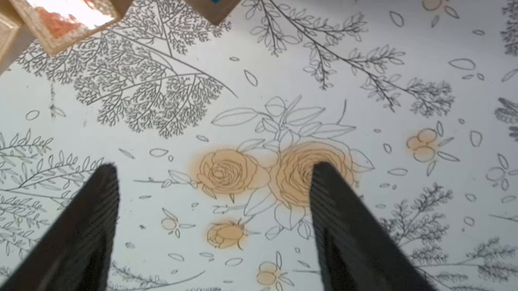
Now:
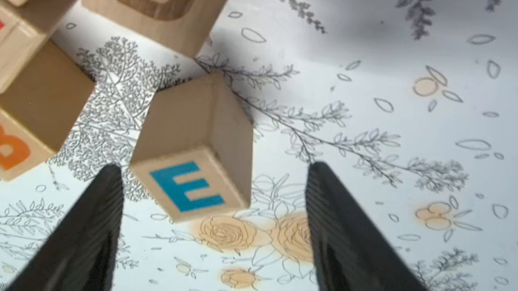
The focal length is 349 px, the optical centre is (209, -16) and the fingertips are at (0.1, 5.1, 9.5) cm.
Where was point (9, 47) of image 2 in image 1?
out of view
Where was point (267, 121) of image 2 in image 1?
[293, 33]
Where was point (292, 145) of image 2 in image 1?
[311, 61]
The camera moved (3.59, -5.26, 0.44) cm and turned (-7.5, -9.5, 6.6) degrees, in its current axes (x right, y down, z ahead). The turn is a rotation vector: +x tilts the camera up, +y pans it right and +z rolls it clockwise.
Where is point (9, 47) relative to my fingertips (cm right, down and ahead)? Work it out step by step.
Match in image 1: out of view, so can't triangulate
Estimated depth ≈ 8.9 cm
Right of the camera = (x - centre x) * depth / focal length = (9 - 209) * 8.9 / 349 = -5.1 cm
Down from the camera = (y - centre y) * depth / focal length = (47 - (-16)) * 8.9 / 349 = 1.6 cm
From the fingertips = (right, down, depth) - fingertips = (-5.1, 1.6, 8.9) - (0.1, 5.1, 9.5) = (-5.2, -3.5, -0.6) cm
Between the fingers? no
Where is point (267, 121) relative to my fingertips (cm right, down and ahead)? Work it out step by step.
Match in image 1: (293, 33)
Lens distortion: small
Without the rotation = (293, 33) rotated by (7.5, 9.5, -6.6) degrees = (359, -25)
Disparity in y = -25 - 121 = -146 px
Pixels from centre = -25 - (-16) = -9 px
Depth = (focal length * move down - pixels from centre * move ahead) / disparity = (349 * (-5.26) - (-9) * 0.44) / (-146) = (-1835.74 - (-3.96)) / (-146) = -1831.78 / (-146) = 12.5 cm
Right of the camera ≈ 2.1 cm
Down from the camera ≈ 4.6 cm
From the fingertips = (right, down, depth) - fingertips = (2.1, 4.6, 12.5) - (0.1, 5.1, 9.5) = (2.0, -0.5, 3.0) cm
Between the fingers? no
